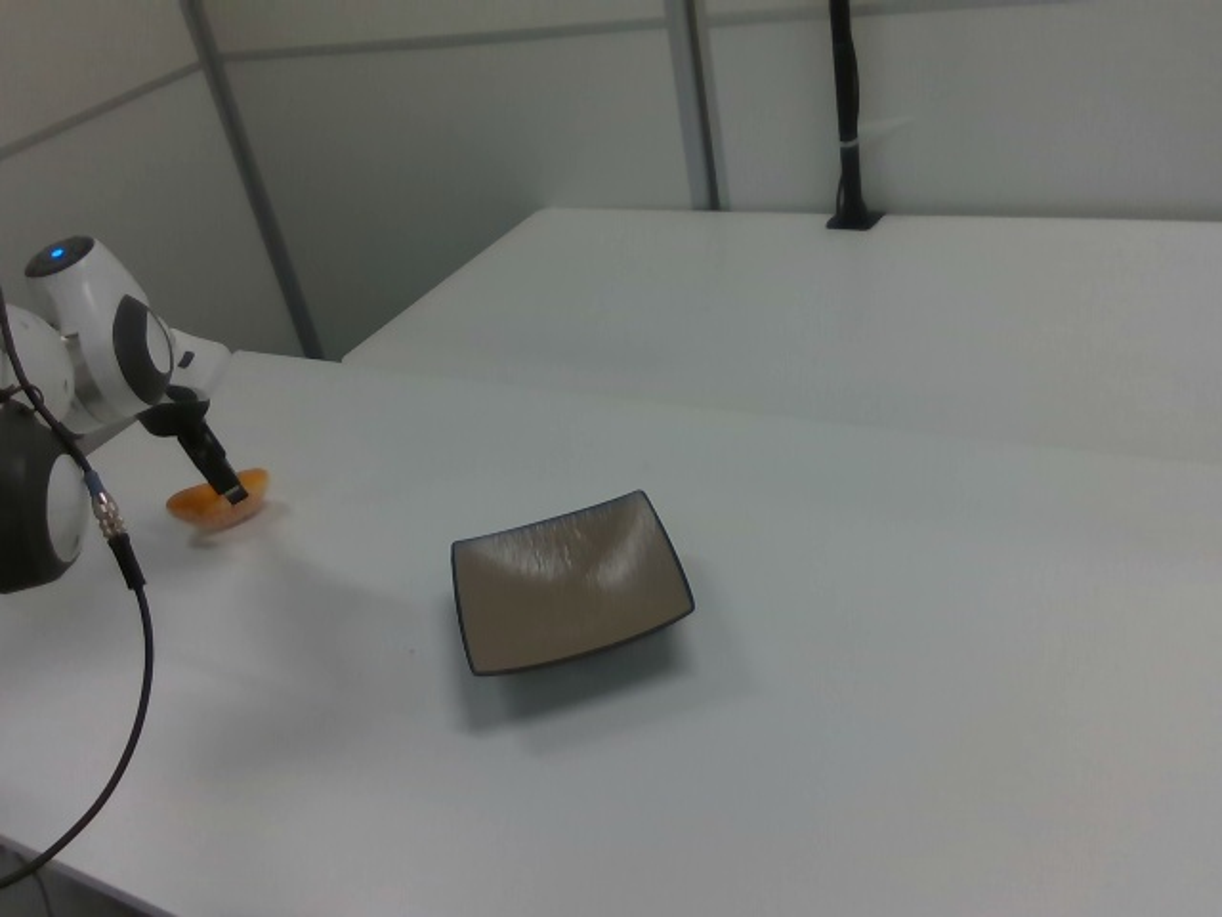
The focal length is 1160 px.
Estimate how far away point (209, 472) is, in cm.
125.3
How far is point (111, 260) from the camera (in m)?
1.11
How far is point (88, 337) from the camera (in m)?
1.05
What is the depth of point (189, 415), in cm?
123.7
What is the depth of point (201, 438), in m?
1.26
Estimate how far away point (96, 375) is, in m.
1.05
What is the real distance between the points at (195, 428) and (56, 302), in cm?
22.4
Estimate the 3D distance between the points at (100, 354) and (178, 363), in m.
0.13
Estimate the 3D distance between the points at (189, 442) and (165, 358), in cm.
16.8
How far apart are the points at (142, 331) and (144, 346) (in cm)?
1.7
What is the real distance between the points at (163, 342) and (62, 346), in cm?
25.5
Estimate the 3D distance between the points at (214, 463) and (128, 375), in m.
0.21
